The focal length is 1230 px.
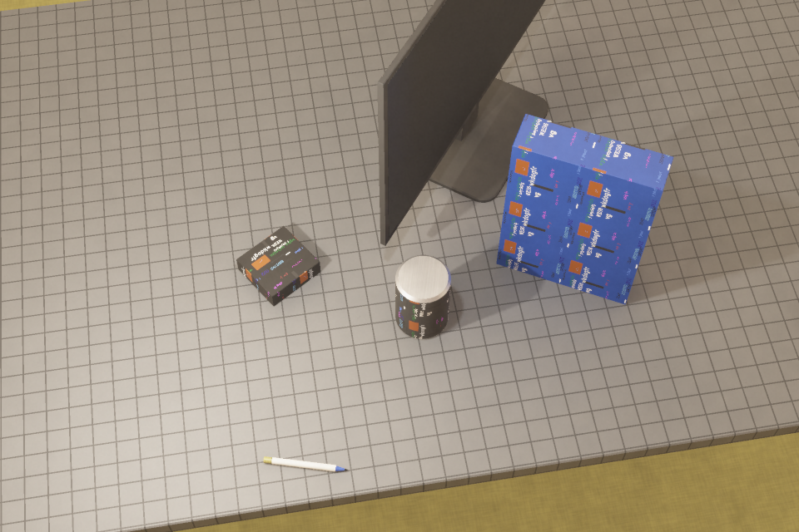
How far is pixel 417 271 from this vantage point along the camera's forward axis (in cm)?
162.7

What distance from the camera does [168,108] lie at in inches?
74.97

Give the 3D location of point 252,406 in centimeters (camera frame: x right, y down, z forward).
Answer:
(-19.7, 18.8, 164.6)

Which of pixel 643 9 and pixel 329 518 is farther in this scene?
pixel 329 518

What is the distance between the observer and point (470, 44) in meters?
1.643

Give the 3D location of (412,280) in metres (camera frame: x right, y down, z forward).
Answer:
(0.017, 0.019, 1.619)

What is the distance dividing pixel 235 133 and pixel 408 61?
0.516 meters

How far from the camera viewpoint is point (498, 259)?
1749 millimetres

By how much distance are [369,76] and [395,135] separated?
44.7 cm

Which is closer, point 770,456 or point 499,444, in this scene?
point 499,444

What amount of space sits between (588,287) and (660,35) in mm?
504

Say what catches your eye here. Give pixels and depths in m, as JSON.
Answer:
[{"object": "can", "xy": [422, 296], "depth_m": 1.607}, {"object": "monitor", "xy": [450, 106], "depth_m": 1.686}]

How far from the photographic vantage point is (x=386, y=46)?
197.0cm

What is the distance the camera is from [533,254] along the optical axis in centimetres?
170.5

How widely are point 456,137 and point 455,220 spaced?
142mm

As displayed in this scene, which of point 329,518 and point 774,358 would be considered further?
point 329,518

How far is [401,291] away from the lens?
1.614m

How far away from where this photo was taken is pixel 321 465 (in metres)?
1.593
